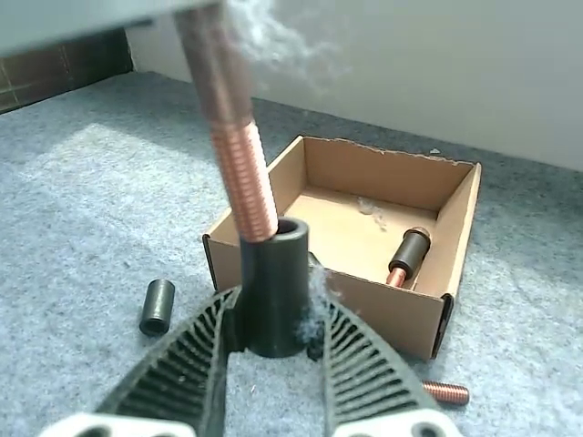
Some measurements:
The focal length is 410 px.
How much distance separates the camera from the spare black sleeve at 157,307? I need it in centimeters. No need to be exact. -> around 26 centimeters
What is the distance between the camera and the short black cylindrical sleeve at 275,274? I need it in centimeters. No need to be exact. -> around 10 centimeters
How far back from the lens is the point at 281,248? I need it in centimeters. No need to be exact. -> around 10 centimeters
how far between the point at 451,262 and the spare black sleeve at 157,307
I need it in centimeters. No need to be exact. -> around 18 centimeters
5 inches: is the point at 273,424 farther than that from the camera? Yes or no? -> yes
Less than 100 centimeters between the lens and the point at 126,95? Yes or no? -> yes
